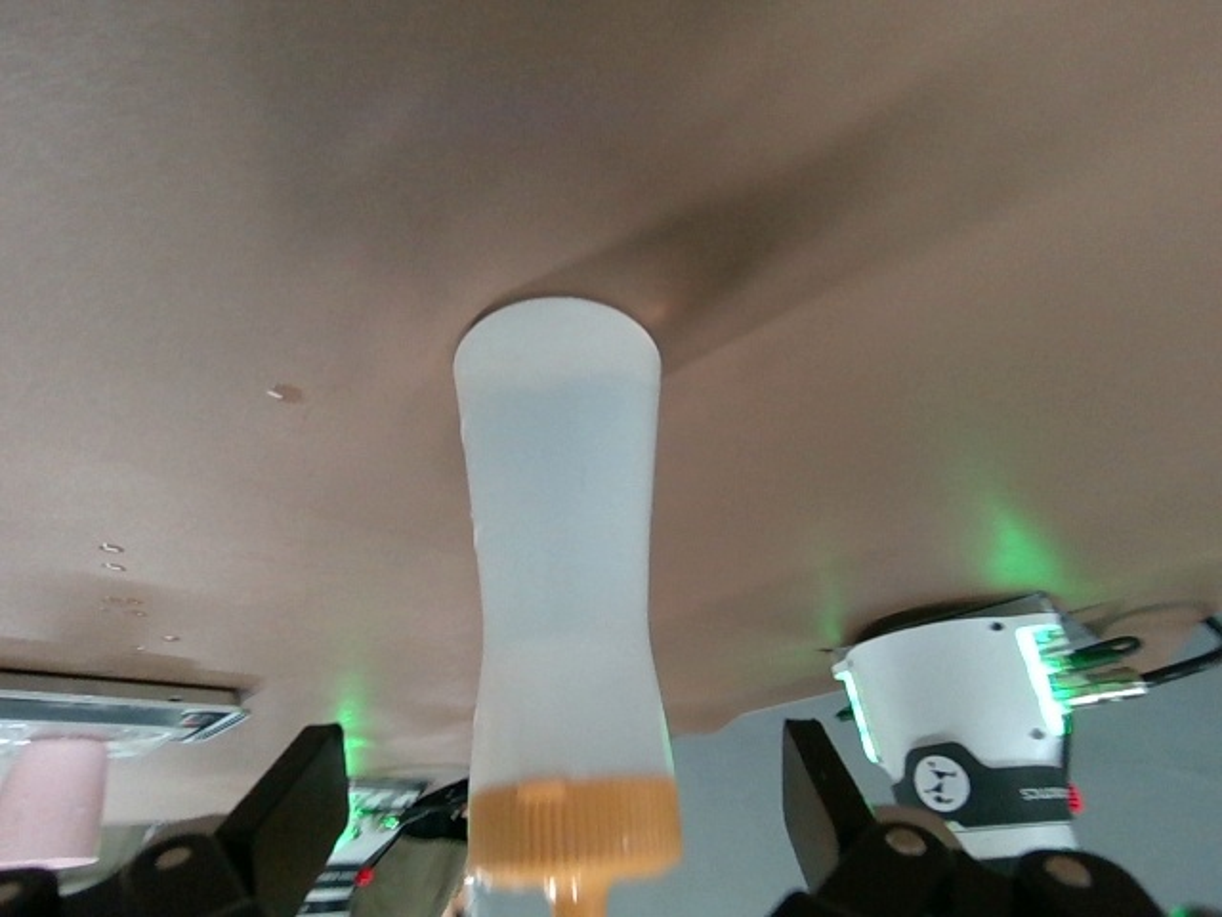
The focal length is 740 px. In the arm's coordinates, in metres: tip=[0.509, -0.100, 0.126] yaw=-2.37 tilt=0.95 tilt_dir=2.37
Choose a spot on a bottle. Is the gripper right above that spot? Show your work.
Bottle: pixel (564, 593)
Where the gripper would land: (558, 299)
Gap right in the image ≈ -0.001 m
Gap up in the image ≈ -0.014 m
Image right, in the arm's axes = (cos(yaw), sin(yaw)) = (cos(-2.37), sin(-2.37)) = (-0.717, -0.697)
Image up, in the arm's axes = (-sin(yaw), cos(yaw)) = (0.697, -0.717)
Move = gap right · image right + gap up · image up = -0.001 · (-0.717, -0.697) + (-0.014) · (0.697, -0.717) = (-0.009, 0.011) m
New position = tip + move = (0.509, -0.100) + (-0.009, 0.011) = (0.500, -0.089) m
Distance to move = √((-0.009)² + 0.011²) = 0.014 m
Lined up (within 0.02 m)? 0.014 < 0.02, so yes
